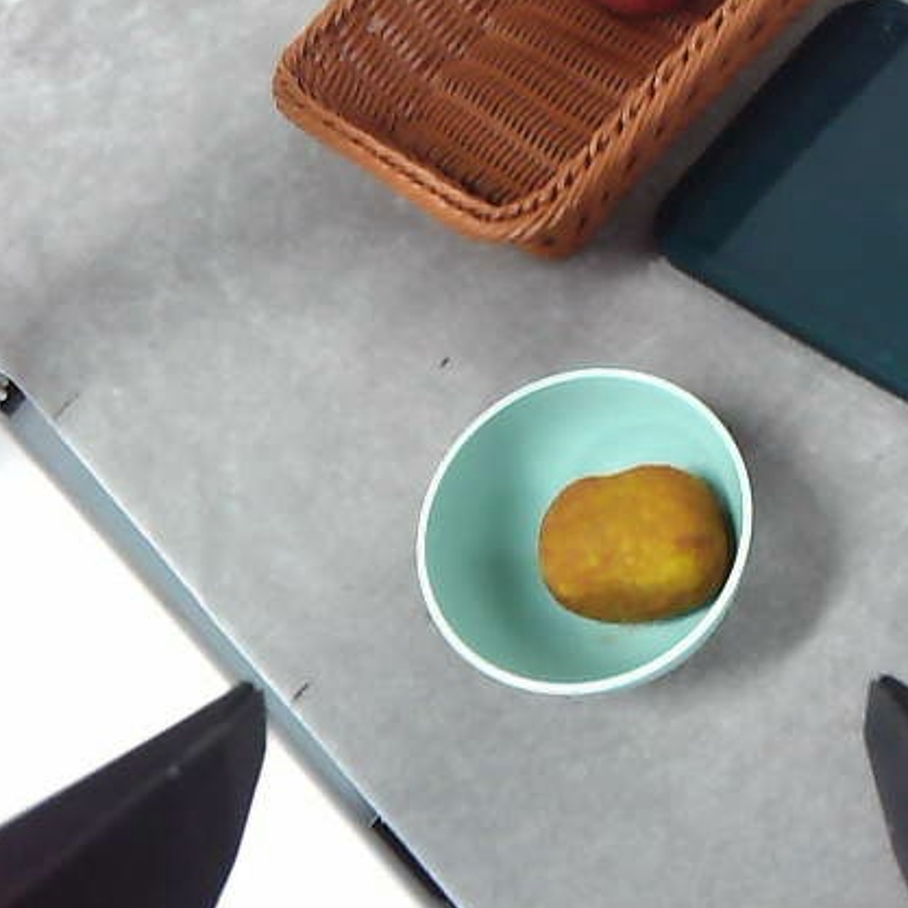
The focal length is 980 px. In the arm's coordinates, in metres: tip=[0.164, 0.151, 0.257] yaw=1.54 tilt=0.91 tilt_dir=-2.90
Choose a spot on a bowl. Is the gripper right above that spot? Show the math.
Bowl: at (506, 543)
Going straight down, the gripper lands at: (796, 900)
Gap right in the picture ~ -0.096 m
Gap up in the picture ~ 0.128 m
Picture right, in the arm's axes = (cos(yaw), sin(yaw)) = (cos(1.54), sin(1.54)) = (0.031, 1.000)
Picture up, in the arm's axes = (-sin(yaw), cos(yaw)) = (-1.000, 0.031)
Move = gap right * picture right + gap up * picture up = -0.096 * (0.031, 1.000) + 0.128 * (-1.000, 0.031) = (-0.131, -0.092) m
Target = tip + move = (0.164, 0.151) + (-0.131, -0.092) = (0.033, 0.059) m
Distance to move = sqrt((-0.131)**2 + (-0.092)**2) = 0.160 m
Lined up (within 0.02 m)? 0.160 >= 0.02, so no
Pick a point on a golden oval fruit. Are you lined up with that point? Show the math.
Golden oval fruit: at (636, 538)
Going straight down, the gripper lands at: (796, 900)
Gap right in the picture ~ -0.037 m
Gap up in the picture ~ 0.111 m
Picture right, in the arm's axes = (cos(yaw), sin(yaw)) = (cos(1.54), sin(1.54)) = (0.031, 1.000)
Picture up, in the arm's axes = (-sin(yaw), cos(yaw)) = (-1.000, 0.031)
Move = gap right * picture right + gap up * picture up = -0.037 * (0.031, 1.000) + 0.111 * (-1.000, 0.031) = (-0.112, -0.034) m
Target = tip + move = (0.164, 0.151) + (-0.112, -0.034) = (0.052, 0.117) m
Distance to move = sqrt((-0.112)**2 + (-0.034)**2) = 0.117 m
Lined up (within 0.02 m)? 0.117 >= 0.02, so no
